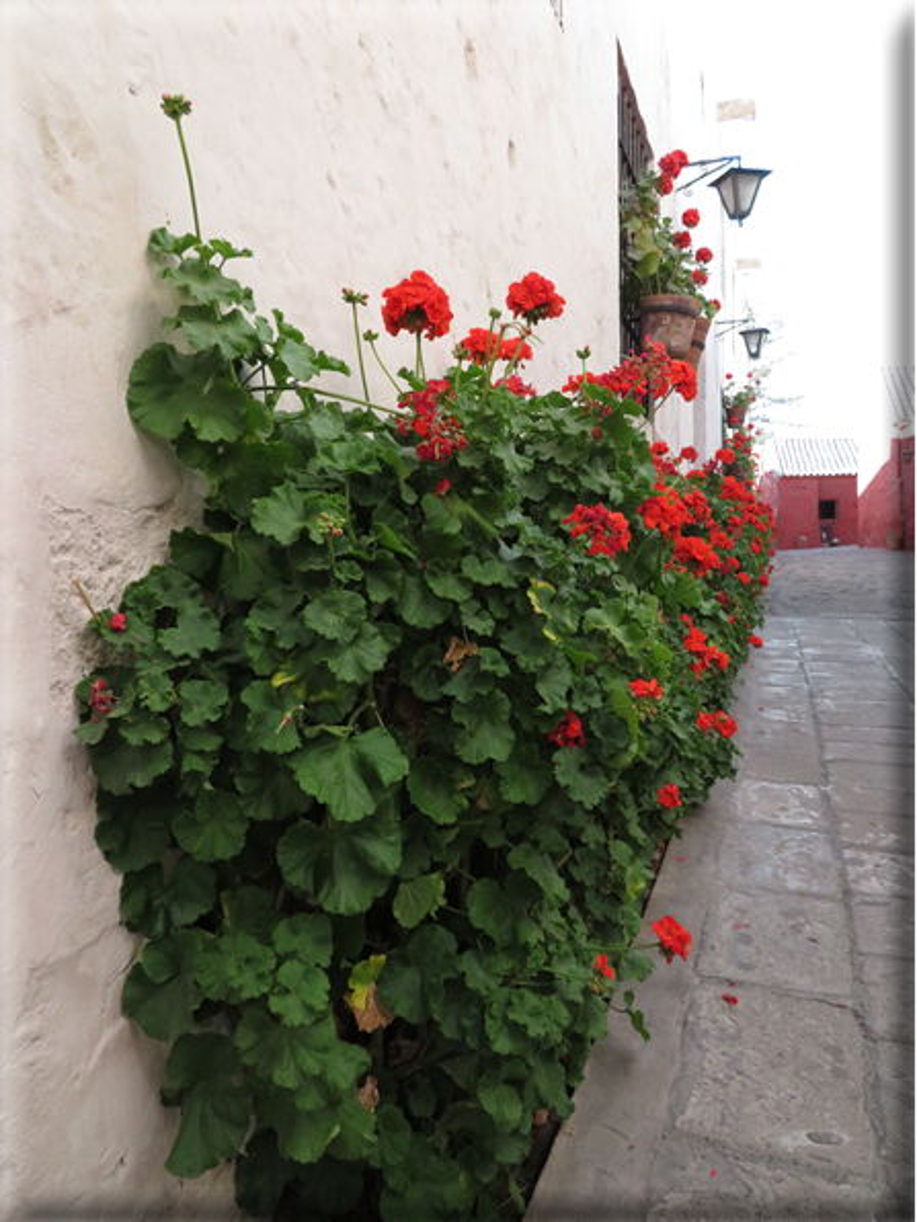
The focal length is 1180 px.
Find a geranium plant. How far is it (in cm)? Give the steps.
Location: (405, 739)
Edge pixels: (355, 1214), (446, 296)
Span in pixels = √((446 − 355)² + (1214 − 296)²) = 922 px
Real span ≈ 115.1 cm
Distance = focal length × real span ÷ span in pixels = 1180 × 115.1 ÷ 922 = 147.3 cm
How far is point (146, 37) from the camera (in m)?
1.41
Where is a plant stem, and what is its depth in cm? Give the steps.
Location: (189, 177)
Edge pixels: (179, 119), (200, 240)
Span in pixels = √((200 − 179)² + (240 − 119)²) = 123 px
Real span ≈ 14.4 cm
Distance = focal length × real span ÷ span in pixels = 1180 × 14.4 ÷ 123 = 138.1 cm
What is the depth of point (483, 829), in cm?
151.7
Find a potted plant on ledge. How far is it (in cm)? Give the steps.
Location: (665, 265)
Edge pixels: (649, 171), (694, 368)
Span in pixels = √((694 − 649)² + (368 − 171)²) = 202 px
Real span ≈ 60.8 cm
Distance = focal length × real span ÷ span in pixels = 1180 × 60.8 ÷ 202 = 355.2 cm
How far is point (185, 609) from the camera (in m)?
1.38
